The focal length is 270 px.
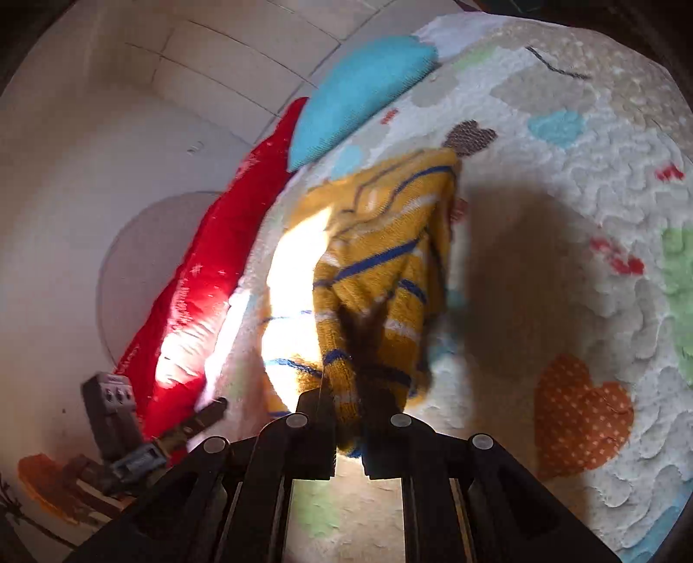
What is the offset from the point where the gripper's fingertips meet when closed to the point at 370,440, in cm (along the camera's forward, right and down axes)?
(-5.3, 0.8, 0.9)

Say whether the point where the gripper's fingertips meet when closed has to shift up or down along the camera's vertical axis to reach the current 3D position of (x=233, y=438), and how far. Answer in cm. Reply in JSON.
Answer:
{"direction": "down", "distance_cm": 18.2}

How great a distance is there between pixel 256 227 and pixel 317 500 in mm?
728

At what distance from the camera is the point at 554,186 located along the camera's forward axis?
0.124 metres

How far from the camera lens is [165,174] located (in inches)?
57.74

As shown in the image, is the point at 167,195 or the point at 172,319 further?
the point at 167,195

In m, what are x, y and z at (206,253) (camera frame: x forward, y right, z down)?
(0.668, -0.379, -0.127)

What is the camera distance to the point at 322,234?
0.227m

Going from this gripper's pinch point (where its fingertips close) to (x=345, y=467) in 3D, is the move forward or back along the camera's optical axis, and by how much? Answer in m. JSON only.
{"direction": "forward", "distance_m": 0.043}

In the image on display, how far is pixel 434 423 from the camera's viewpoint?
0.455ft

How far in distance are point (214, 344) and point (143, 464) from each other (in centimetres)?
55.1

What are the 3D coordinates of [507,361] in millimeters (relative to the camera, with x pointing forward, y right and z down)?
(120, 89, 34)

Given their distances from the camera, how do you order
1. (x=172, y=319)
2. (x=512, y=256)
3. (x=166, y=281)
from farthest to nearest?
(x=166, y=281), (x=172, y=319), (x=512, y=256)

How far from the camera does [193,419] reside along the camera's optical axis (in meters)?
0.182

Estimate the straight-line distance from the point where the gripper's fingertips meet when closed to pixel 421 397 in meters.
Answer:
0.060

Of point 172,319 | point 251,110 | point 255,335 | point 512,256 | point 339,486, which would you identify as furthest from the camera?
point 251,110

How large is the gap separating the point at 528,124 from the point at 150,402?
3.013 feet

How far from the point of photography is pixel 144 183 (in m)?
1.338

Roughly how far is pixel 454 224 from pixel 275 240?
0.469m

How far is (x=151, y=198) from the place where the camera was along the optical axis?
1368 mm

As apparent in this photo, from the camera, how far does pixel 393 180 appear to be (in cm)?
17.3

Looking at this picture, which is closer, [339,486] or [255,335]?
[339,486]

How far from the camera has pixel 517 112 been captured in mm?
163

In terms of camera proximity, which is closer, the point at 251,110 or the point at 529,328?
the point at 529,328

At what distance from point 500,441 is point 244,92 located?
8.131ft

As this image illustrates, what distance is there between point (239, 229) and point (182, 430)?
64.8 centimetres

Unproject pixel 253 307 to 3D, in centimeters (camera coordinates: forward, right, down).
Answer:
(51.7, -18.0, 1.8)
